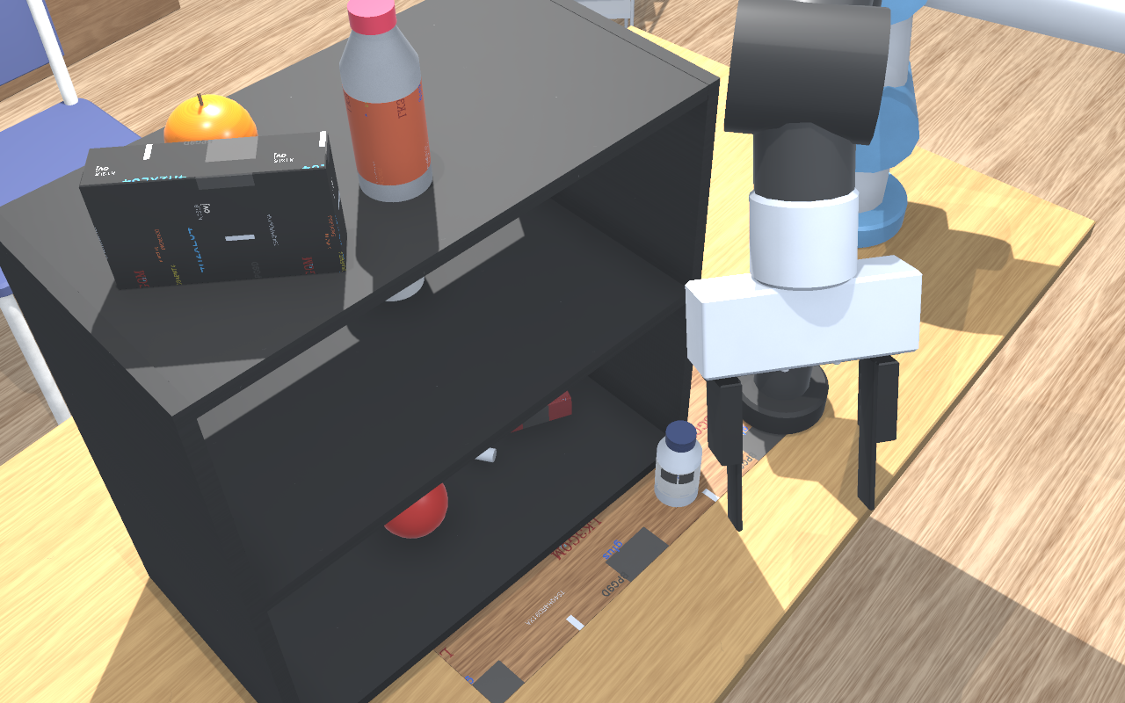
**is the camera less than 2000 mm away from the box at (216, 209)**
Yes.

**is the camera less than 380 mm away from the bottle at (385, 105)**
No.

**is the camera less than 2000 mm away from point (456, 250)**
Yes.

**is the camera less than 2000 mm away from point (827, 294)**
Yes.

**is the camera less than 1000 mm away from point (949, 549)**
No.

**is the camera less than 2100 mm away from point (760, 431)**
Yes.

**Checking: how far is point (1064, 54) from my camera right now? (Unit: mm)**
Roughly 3348 mm.

